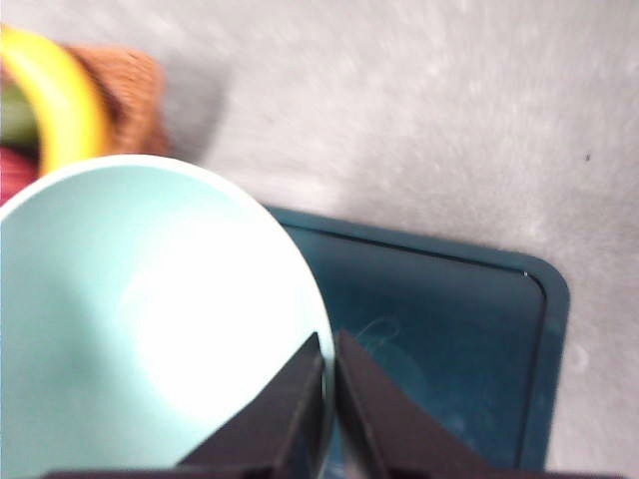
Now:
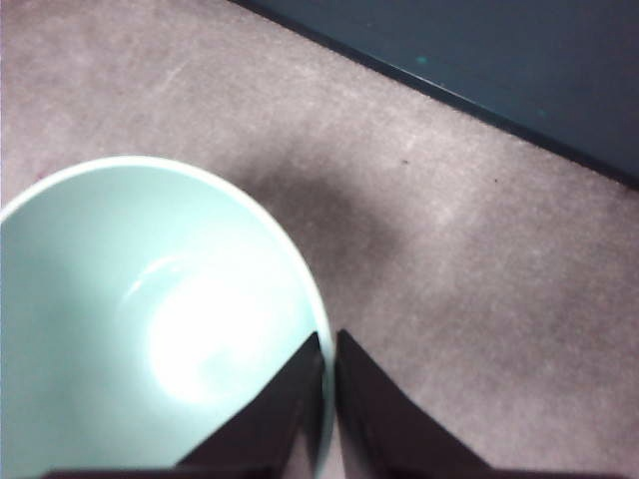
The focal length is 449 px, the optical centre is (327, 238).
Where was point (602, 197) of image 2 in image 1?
out of view
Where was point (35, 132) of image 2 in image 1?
out of view
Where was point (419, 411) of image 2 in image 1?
on the gripper
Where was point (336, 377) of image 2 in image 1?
on the gripper
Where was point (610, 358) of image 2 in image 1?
out of view
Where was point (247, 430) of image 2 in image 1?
on the gripper
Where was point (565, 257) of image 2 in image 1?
out of view
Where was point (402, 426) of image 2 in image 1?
on the gripper
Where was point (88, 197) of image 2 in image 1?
moved
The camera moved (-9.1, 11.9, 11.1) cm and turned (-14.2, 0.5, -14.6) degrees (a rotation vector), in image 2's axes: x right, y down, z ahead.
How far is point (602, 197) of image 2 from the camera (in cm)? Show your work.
Match in image 1: out of view, so can't triangulate
Depth by eye ~ 16.1 cm
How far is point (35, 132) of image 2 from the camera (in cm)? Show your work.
Match in image 1: out of view, so can't triangulate
Depth by eye ~ 20.6 cm
